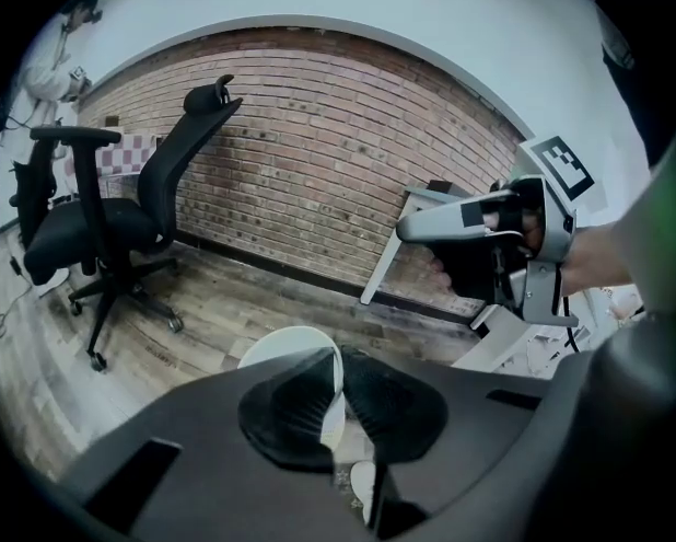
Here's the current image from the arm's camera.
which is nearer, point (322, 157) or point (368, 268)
Should be point (322, 157).
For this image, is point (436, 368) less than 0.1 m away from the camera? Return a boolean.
True
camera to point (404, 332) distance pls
Somewhere near 0.989 m.
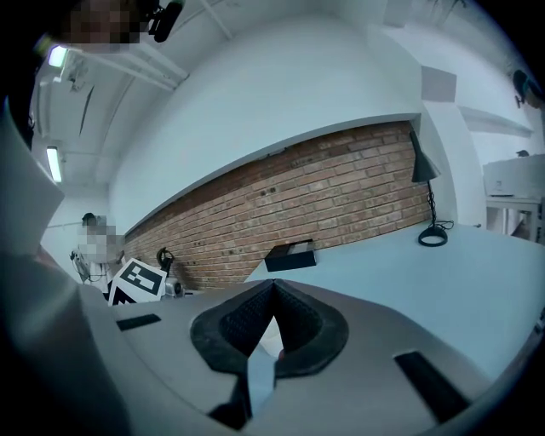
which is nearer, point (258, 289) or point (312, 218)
Should be point (258, 289).
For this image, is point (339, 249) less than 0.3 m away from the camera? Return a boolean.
False
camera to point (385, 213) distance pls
Somewhere near 0.629 m.
